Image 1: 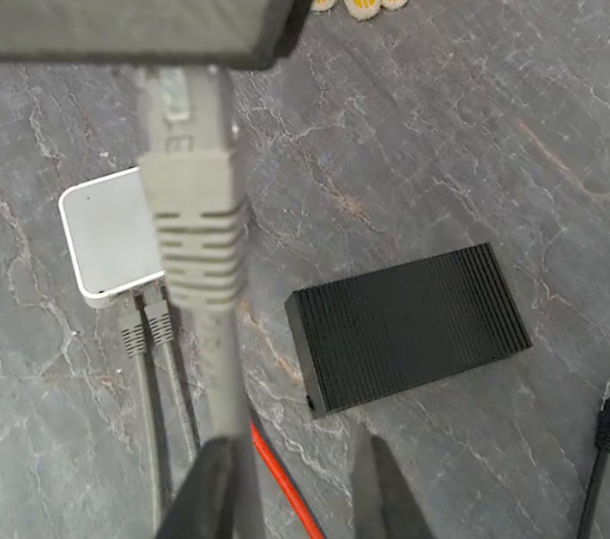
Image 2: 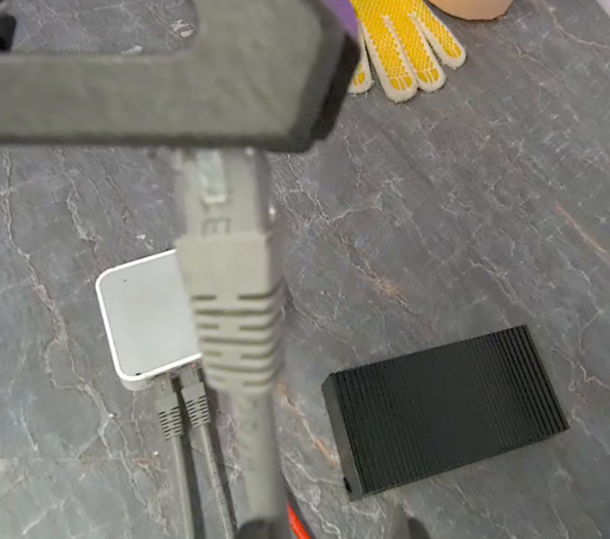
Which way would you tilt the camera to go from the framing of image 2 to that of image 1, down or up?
down
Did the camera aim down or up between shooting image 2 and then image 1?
down
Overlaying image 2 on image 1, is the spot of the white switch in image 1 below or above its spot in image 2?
above
